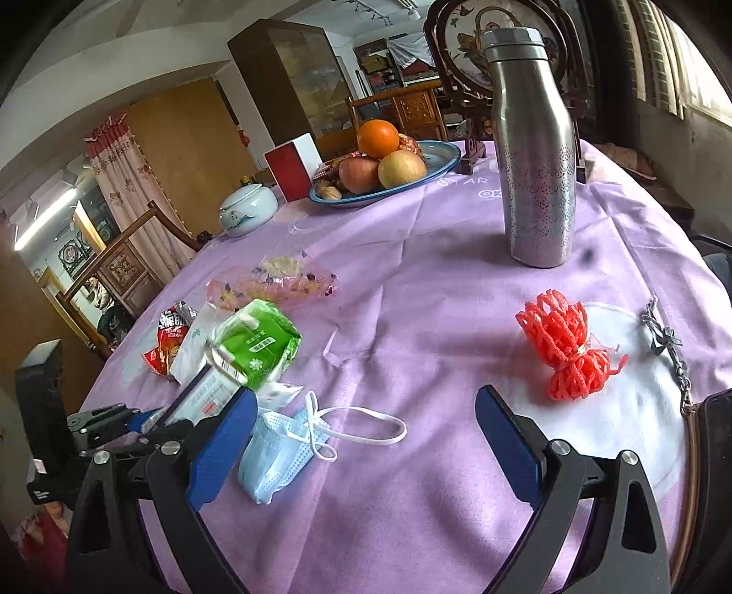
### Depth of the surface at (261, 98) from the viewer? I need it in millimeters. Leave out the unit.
1795

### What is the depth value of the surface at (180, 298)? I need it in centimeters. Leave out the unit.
45.0

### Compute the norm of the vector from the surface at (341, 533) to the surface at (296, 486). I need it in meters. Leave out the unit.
0.044

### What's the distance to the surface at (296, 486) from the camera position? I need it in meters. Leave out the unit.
0.153

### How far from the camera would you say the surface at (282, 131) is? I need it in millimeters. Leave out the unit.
2026

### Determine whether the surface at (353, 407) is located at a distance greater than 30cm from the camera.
Nope.

